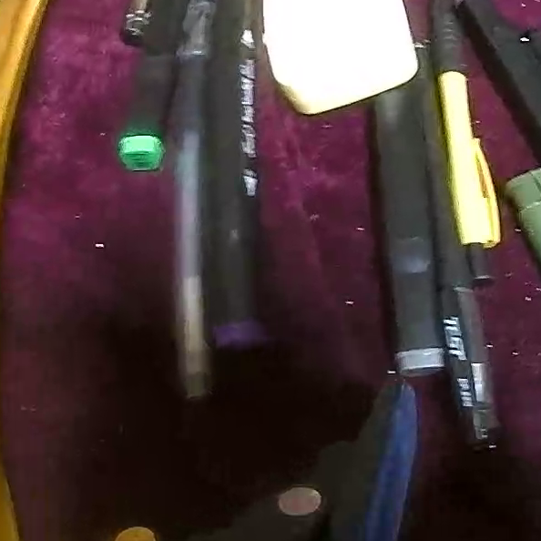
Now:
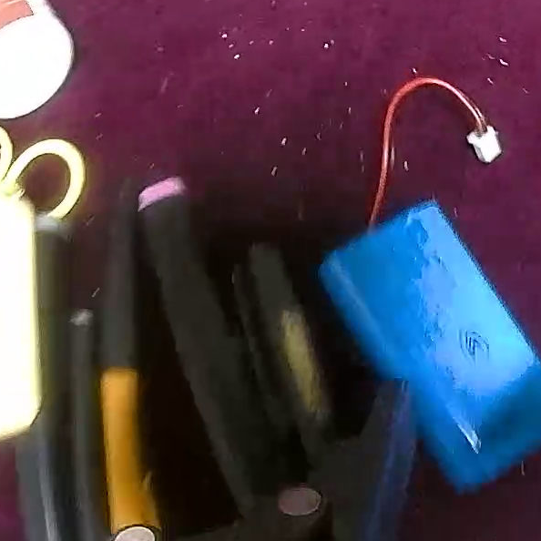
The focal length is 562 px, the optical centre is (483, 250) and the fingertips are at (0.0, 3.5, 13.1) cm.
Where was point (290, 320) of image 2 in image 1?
out of view
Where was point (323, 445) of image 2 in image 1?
out of view
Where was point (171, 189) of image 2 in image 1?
out of view
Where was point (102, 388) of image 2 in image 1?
[441, 81]
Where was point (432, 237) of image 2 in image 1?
out of view
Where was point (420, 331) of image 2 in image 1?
out of view
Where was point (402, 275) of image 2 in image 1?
out of view
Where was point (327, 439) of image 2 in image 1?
out of view
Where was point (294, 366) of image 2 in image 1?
out of view
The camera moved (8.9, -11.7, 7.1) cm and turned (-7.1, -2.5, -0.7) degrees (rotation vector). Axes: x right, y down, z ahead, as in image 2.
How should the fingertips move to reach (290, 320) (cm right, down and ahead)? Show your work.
In image 1: out of view, so can't triangulate
Estimated depth: about 13.1 cm
Right of the camera: about -4.7 cm
Down from the camera: about 1.7 cm
Offset = (right, down, depth) - fingertips = (-4.7, 1.7, 13.1) - (0.0, 3.5, 13.1) = (-4.7, -1.8, 0.0) cm
Between the fingers? maybe
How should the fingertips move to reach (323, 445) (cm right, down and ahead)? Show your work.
In image 1: out of view, so can't triangulate
Estimated depth: about 12.3 cm
Right of the camera: about -3.8 cm
Down from the camera: about 4.6 cm
Offset = (right, down, depth) - fingertips = (-3.8, 4.6, 12.3) - (0.0, 3.5, 13.1) = (-3.8, 1.1, -0.8) cm
Between the fingers? maybe
